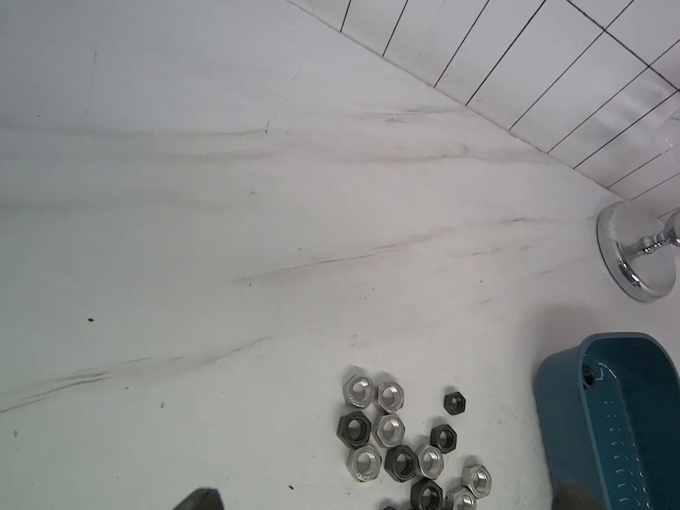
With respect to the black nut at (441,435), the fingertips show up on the left side of the frame.
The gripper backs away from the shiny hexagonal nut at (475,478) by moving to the left.
